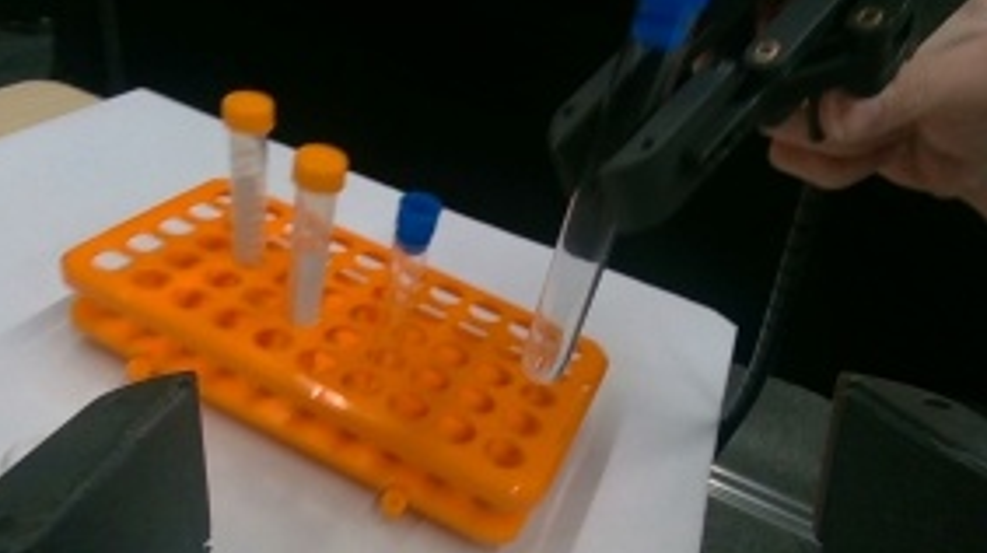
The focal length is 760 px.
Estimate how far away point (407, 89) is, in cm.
122.5
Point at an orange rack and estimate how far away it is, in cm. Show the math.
Pixel: (404, 397)
Edges: (92, 240), (561, 459)
Size in pixels = √((561 - 92)² + (459 - 240)²) = 518 px
True size ≈ 24.0 cm
Depth = focal length × true size / size in pixels = 760 × 24.0 / 518 = 35.2 cm
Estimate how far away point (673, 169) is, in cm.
17.7
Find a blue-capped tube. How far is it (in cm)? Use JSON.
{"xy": [411, 246], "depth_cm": 28.8}
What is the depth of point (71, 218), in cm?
45.1
